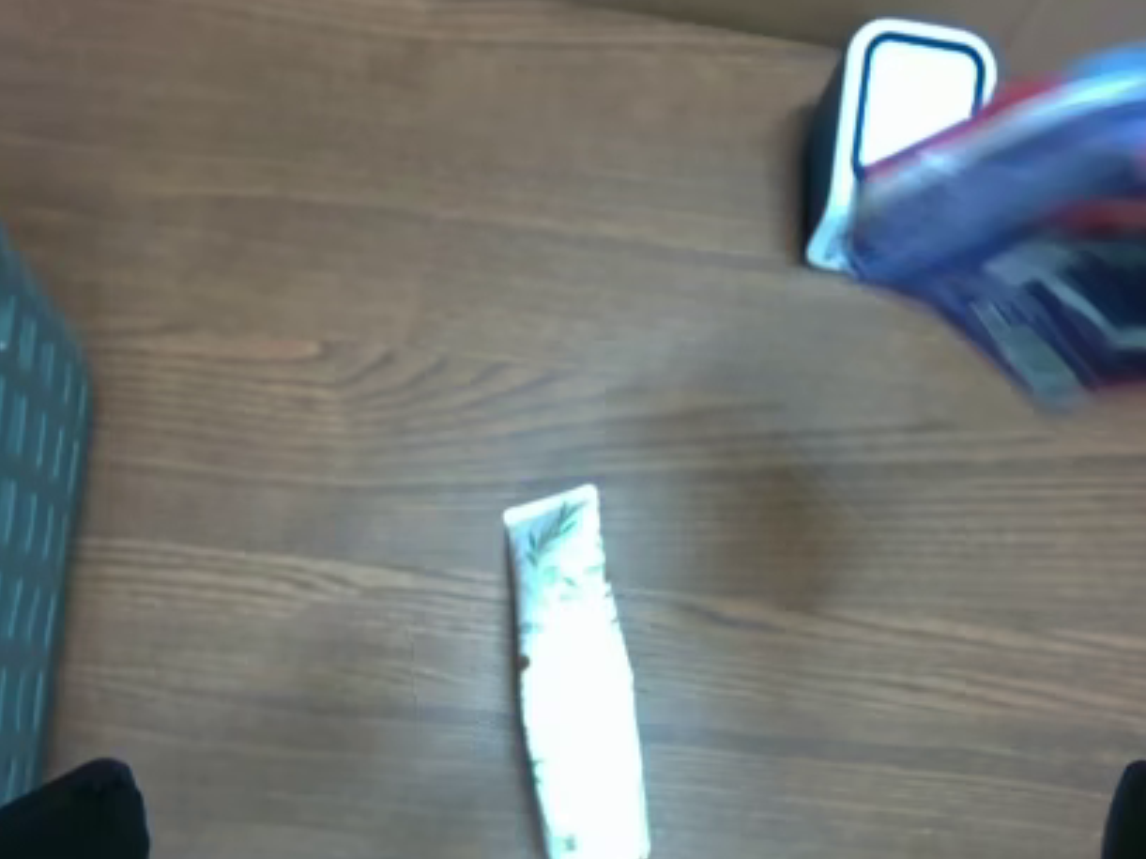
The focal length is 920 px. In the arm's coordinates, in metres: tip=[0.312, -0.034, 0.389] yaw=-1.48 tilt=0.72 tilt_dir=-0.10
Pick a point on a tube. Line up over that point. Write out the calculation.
Tube: pixel (578, 697)
Going straight down, the gripper lands at: (481, 740)
Offset right in the image ≈ 0.044 m
Offset up in the image ≈ 0.022 m
Image right, in the arm's axes = (cos(yaw), sin(yaw)) = (cos(-1.48), sin(-1.48)) = (0.091, -0.996)
Image up, in the arm's axes = (-sin(yaw), cos(yaw)) = (0.996, 0.091)
Move = offset right · image right + offset up · image up = 0.044 · (0.091, -0.996) + 0.022 · (0.996, 0.091) = (0.026, -0.042) m
New position = tip + move = (0.312, -0.034) + (0.026, -0.042) = (0.338, -0.076) m
Distance to move = √(0.026² + (-0.042)²) = 0.049 m
Lined up to begin with (within 0.02 m)? 0.049 ≥ 0.02, so no
